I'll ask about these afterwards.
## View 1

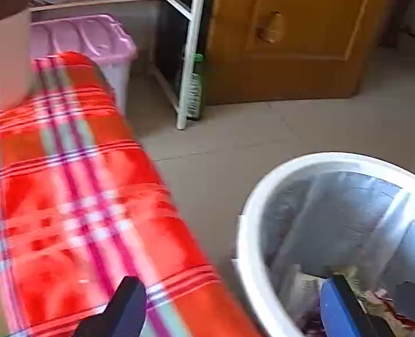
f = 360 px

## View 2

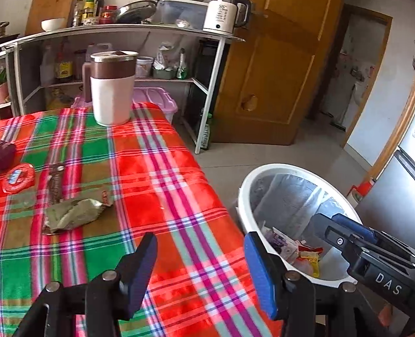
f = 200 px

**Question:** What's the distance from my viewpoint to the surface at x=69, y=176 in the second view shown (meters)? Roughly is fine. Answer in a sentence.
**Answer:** It's roughly 0.23 m from the lens.

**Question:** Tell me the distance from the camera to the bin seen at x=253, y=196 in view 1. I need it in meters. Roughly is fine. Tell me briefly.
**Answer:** About 0.27 m.

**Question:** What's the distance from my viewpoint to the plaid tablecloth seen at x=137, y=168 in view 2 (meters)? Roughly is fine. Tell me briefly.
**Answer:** About 0.27 m from the camera.

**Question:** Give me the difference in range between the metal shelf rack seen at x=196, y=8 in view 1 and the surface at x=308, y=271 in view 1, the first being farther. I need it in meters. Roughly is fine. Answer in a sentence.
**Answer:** I'd say 0.57 m.

